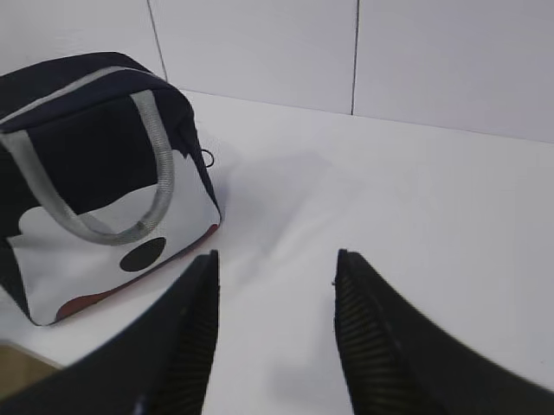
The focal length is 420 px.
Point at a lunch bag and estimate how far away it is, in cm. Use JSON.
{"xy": [94, 163], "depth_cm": 38.0}
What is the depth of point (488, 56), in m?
0.611
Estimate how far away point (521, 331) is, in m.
0.403
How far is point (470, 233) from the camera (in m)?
0.508
